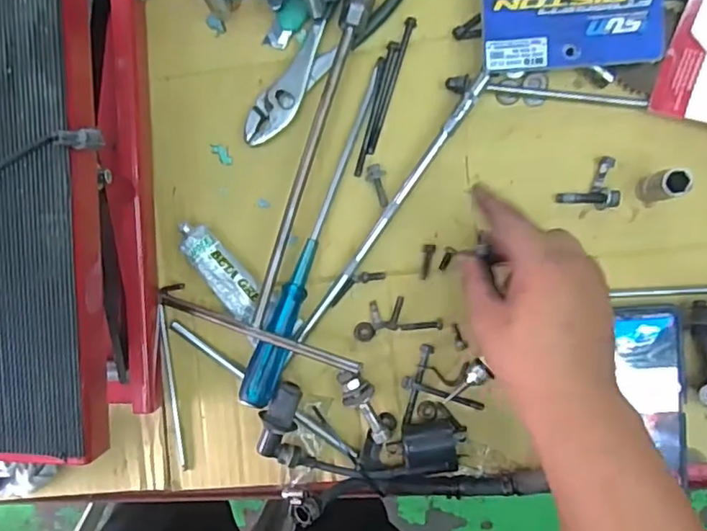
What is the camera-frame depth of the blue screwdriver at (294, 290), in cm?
46.3
